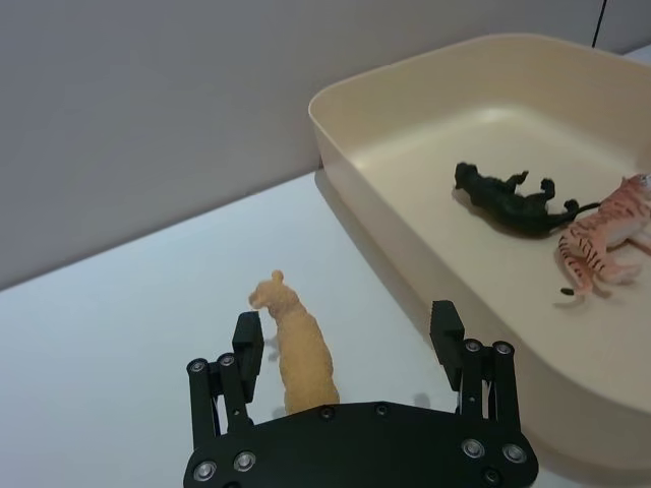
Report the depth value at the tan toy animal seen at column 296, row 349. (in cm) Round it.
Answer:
20 centimetres
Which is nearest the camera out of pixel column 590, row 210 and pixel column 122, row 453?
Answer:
pixel column 122, row 453
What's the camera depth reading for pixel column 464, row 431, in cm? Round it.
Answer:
11 centimetres
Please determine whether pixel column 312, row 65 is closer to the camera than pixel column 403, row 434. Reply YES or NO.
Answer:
NO
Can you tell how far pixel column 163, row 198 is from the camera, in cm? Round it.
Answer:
36 centimetres
